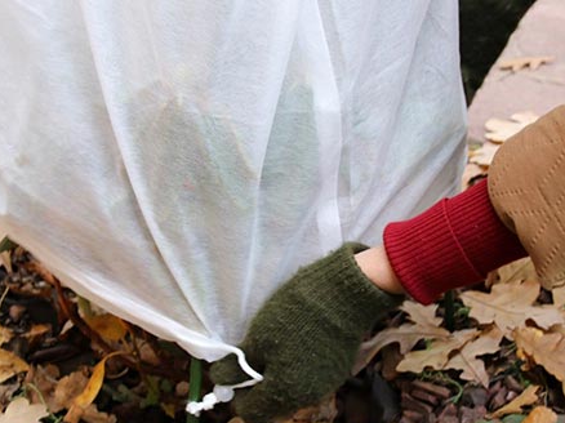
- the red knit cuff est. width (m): 0.09
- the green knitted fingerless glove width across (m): 0.08
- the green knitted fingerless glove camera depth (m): 1.22
